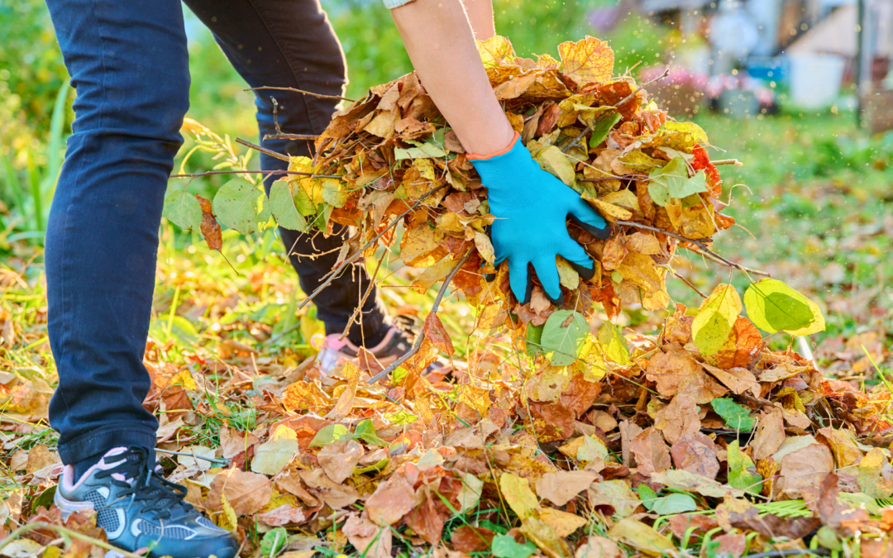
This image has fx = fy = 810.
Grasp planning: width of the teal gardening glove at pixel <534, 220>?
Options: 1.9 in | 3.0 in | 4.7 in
4.7 in
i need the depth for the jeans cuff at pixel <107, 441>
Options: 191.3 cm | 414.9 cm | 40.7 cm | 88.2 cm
88.2 cm
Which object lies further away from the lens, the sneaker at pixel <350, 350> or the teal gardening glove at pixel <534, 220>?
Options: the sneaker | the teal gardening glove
the sneaker
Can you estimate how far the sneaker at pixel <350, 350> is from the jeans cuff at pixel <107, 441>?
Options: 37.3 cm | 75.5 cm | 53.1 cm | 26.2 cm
53.1 cm
